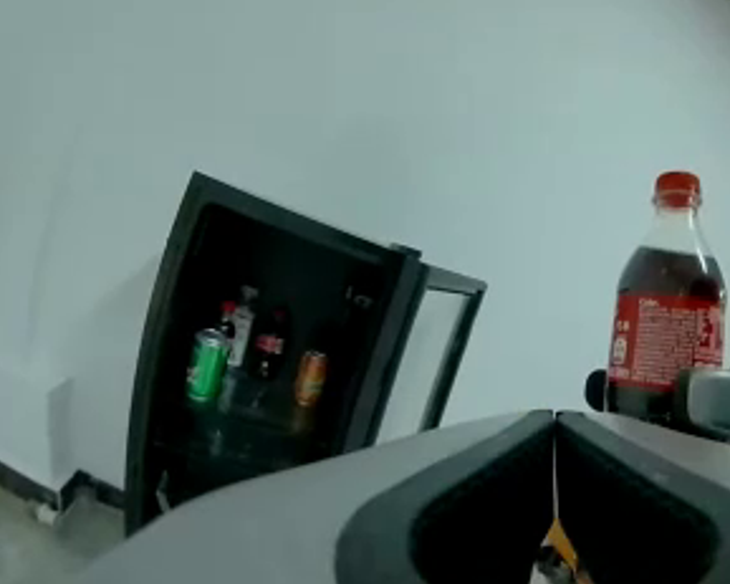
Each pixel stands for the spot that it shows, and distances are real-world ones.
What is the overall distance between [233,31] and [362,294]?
743 mm

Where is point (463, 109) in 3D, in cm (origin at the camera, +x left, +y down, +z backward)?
(-24.0, -49.9, -96.1)

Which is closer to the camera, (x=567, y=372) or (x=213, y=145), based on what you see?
(x=213, y=145)

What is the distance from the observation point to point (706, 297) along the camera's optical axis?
0.410 ft

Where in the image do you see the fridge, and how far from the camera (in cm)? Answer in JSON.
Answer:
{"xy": [248, 372], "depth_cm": 92.1}

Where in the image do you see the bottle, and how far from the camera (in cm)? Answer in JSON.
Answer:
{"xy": [668, 309], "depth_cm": 13.6}

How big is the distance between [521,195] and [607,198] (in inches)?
12.54

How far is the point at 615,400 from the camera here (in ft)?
0.515

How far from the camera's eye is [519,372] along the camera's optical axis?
1121mm

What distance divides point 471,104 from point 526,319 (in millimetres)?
660

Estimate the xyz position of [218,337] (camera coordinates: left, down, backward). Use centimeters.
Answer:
(26.3, 8.2, -74.1)

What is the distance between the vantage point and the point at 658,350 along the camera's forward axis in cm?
13.8

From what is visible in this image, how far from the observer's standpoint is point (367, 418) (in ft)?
2.096

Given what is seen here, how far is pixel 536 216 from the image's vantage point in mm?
1026

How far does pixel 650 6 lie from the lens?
0.880 meters

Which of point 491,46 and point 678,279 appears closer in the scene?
point 678,279

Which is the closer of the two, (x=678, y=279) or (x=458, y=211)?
(x=678, y=279)

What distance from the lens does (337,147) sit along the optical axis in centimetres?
97.1

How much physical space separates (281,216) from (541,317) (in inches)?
32.65
